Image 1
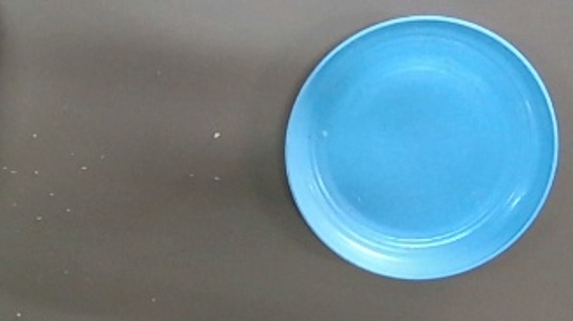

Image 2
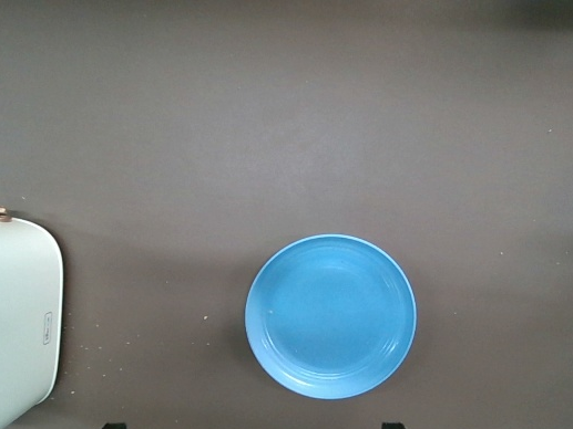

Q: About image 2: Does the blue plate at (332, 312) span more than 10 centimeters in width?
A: yes
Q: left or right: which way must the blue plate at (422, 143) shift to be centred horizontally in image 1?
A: left
